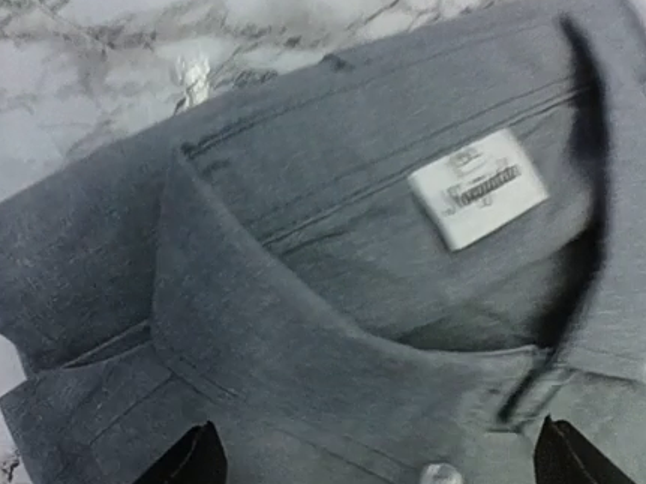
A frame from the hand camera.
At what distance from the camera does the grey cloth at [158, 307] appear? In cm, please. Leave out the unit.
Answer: 11
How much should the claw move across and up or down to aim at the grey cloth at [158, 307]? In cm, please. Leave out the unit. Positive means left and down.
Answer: [5, -1]
